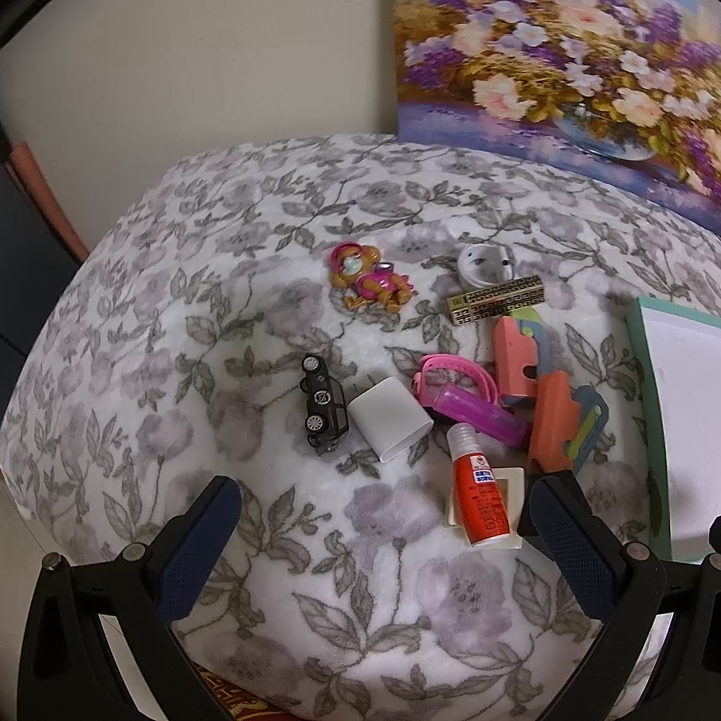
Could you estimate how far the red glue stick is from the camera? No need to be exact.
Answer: The camera is 172 mm from the red glue stick.
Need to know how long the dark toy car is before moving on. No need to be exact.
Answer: Around 66 mm long.
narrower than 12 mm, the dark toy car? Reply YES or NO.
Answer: NO
